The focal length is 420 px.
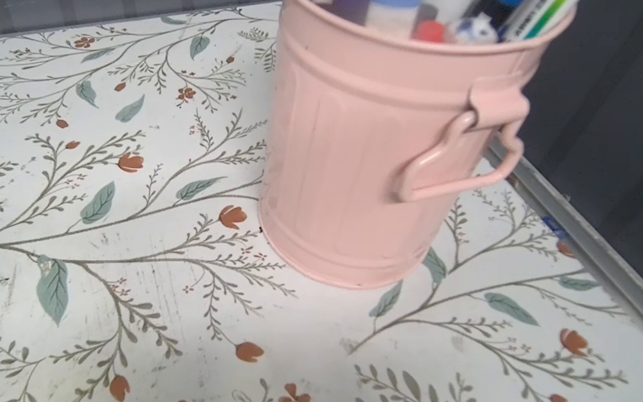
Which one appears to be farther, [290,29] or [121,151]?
[121,151]

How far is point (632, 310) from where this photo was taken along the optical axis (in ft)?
0.809

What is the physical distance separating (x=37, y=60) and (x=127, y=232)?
194mm

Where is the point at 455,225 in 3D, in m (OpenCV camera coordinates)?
(0.070, 0.014, 0.260)

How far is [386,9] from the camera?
141 millimetres

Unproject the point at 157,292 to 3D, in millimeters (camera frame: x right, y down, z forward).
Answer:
(-80, 41, 192)

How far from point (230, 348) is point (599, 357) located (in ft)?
0.545

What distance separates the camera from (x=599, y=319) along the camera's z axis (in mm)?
235

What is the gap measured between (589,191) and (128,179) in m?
0.301

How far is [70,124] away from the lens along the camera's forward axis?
0.857ft

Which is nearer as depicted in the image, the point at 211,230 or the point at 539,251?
the point at 211,230

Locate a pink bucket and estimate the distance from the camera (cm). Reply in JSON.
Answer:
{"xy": [372, 145], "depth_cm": 16.1}

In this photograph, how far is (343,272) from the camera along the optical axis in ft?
0.682

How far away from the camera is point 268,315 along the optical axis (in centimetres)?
19.7

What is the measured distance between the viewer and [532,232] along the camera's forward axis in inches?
10.51

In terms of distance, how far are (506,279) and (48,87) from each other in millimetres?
318

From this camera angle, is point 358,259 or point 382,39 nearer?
point 382,39

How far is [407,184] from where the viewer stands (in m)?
0.162
